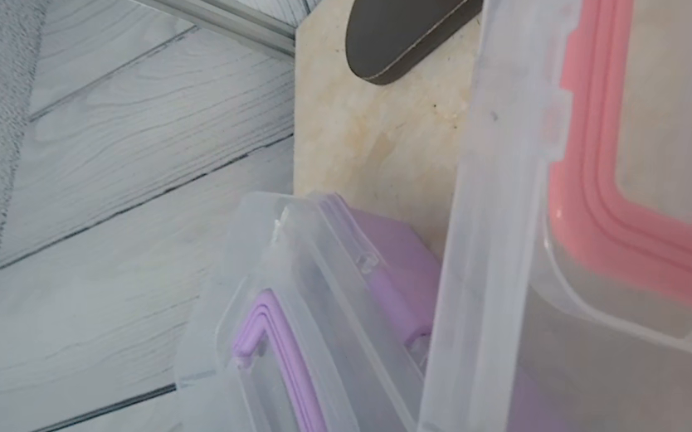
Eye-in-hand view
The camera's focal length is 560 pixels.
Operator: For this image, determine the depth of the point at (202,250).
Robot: 58.0 centimetres.
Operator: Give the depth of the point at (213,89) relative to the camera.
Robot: 63.2 centimetres.
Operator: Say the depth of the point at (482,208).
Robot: 8.6 centimetres.
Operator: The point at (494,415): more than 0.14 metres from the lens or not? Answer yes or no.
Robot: No.
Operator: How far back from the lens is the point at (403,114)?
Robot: 41.9 centimetres.
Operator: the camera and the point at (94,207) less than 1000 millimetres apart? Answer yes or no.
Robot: Yes.
